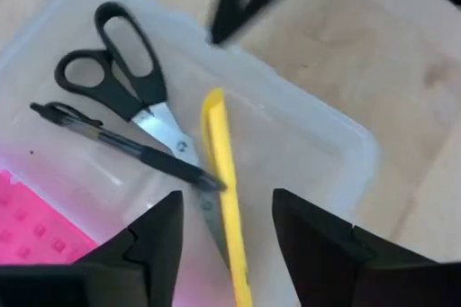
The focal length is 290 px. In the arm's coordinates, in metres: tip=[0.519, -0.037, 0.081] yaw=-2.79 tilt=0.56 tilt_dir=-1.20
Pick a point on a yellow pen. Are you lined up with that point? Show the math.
Yellow pen: at (224, 190)
Where the gripper would land: (218, 203)
Offset right in the picture: about 0.004 m
Offset up in the picture: about 0.007 m
Picture right, in the arm's axes = (cos(yaw), sin(yaw)) = (cos(-2.79), sin(-2.79)) = (-0.939, -0.344)
Picture up, in the arm's axes = (-sin(yaw), cos(yaw)) = (0.344, -0.939)
Move = offset right * picture right + offset up * picture up = 0.004 * (-0.939, -0.344) + 0.007 * (0.344, -0.939) = (-0.001, -0.008) m
New position = tip + move = (0.519, -0.037) + (-0.001, -0.008) = (0.518, -0.045) m
Length of the move = sqrt((-0.001)^2 + (-0.008)^2) = 0.008 m
Lined up (within 0.02 m)? 0.008 < 0.02, so yes
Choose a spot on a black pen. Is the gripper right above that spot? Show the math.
Black pen: at (126, 149)
Where the gripper would land: (218, 203)
Offset right in the picture: about -0.057 m
Offset up in the picture: about 0.034 m
Picture right, in the arm's axes = (cos(yaw), sin(yaw)) = (cos(-2.79), sin(-2.79)) = (-0.939, -0.344)
Picture up, in the arm's axes = (-sin(yaw), cos(yaw)) = (0.344, -0.939)
Move = offset right * picture right + offset up * picture up = -0.057 * (-0.939, -0.344) + 0.034 * (0.344, -0.939) = (0.065, -0.012) m
New position = tip + move = (0.519, -0.037) + (0.065, -0.012) = (0.584, -0.049) m
Length of the move = sqrt(0.065^2 + (-0.012)^2) = 0.066 m
Lined up (within 0.02 m)? 0.066 >= 0.02, so no
